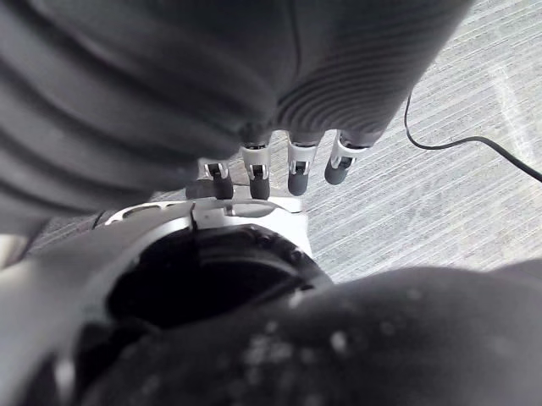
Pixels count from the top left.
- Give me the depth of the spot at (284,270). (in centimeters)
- The distance between the lens and the spot at (284,270) is 10.6 centimeters.
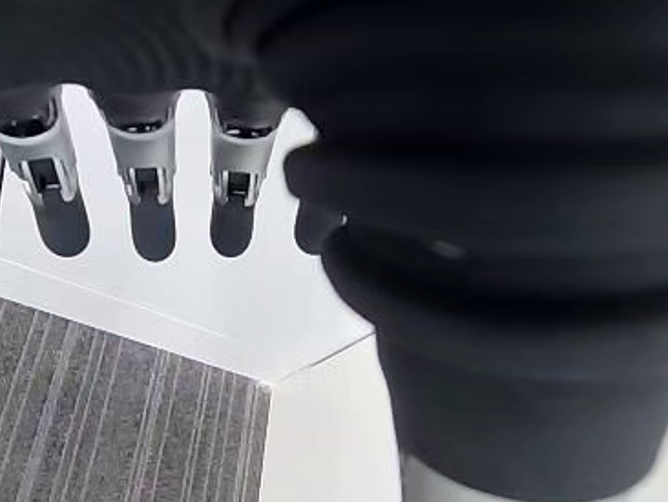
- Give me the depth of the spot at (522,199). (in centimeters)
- The distance between the lens and the spot at (522,199) is 5.8 centimeters.
